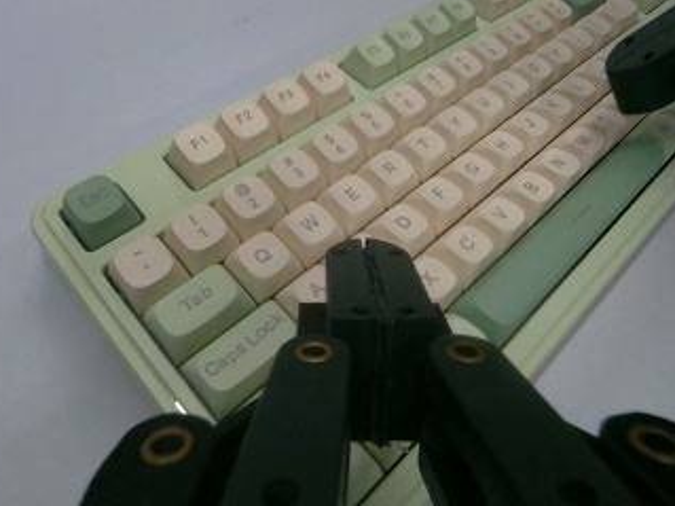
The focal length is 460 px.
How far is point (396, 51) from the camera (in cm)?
19.3
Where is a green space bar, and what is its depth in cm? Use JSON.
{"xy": [515, 284], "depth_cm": 14.1}
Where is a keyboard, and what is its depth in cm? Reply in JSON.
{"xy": [445, 140], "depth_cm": 17.2}
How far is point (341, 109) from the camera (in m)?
0.182
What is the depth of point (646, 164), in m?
0.175
